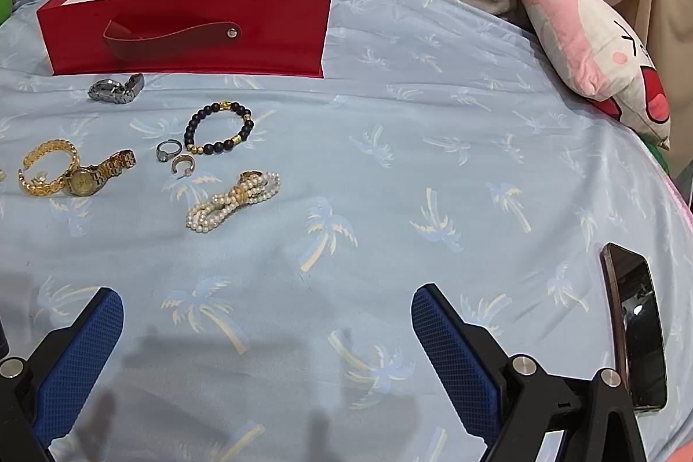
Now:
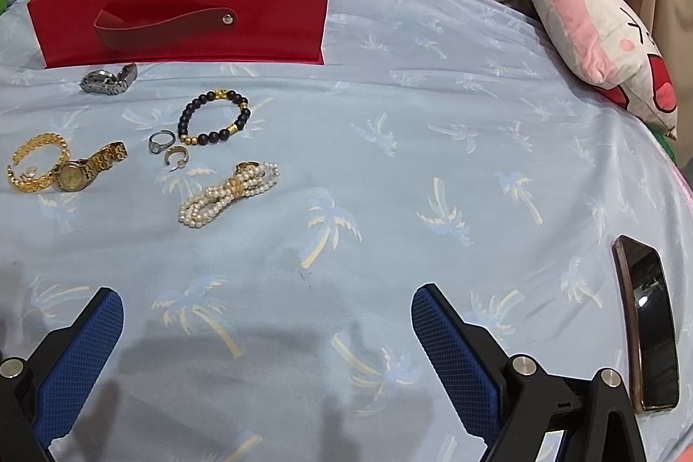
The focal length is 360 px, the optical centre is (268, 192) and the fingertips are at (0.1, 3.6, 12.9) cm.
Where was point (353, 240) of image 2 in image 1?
[349, 246]
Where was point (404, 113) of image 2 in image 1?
[400, 126]
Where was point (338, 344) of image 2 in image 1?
[335, 341]
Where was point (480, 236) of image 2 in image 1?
[470, 243]
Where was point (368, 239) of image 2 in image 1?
[364, 245]
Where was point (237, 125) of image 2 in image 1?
[241, 136]
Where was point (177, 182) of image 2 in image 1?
[184, 190]
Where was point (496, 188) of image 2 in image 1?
[487, 198]
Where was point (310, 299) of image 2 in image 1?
[309, 300]
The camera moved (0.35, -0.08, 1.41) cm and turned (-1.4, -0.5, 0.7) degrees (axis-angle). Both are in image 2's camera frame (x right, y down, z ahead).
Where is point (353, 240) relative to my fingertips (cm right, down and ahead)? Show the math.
In image 1: (349, 246)
Lens distortion: small
Without the rotation = (349, 246) rotated by (1.4, 0.5, -0.7) degrees = (353, 236)
Shift in y = 236 - 240 = -4 px, too small to triangulate
Depth by eye ~ 21.2 cm
Right of the camera = (x - centre x) * depth / focal length = (353 - 268) * 21.2 / 360 = 5.0 cm
Down from the camera = (y - centre y) * depth / focal length = (240 - 192) * 21.2 / 360 = 2.8 cm
Offset = (right, down, depth) - fingertips = (5.0, 2.8, 21.2) - (0.1, 3.6, 12.9) = (4.9, -0.8, 8.3) cm
Is that point where the fingertips would close? no
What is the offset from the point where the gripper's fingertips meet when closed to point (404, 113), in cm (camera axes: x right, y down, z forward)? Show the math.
In image 1: (400, 126)
Lens distortion: small
Without the rotation = (400, 126) rotated by (1.4, 0.5, -0.7) degrees = (403, 115)
Shift in y = 115 - 113 = 2 px, too small to triangulate
Depth by eye ~ 30.1 cm
Right of the camera ~ 12.2 cm
Down from the camera ~ -7.1 cm
Offset = (right, down, depth) - fingertips = (12.2, -7.1, 30.1) - (0.1, 3.6, 12.9) = (12.1, -10.7, 17.2) cm
Is that point where the fingertips would close? no
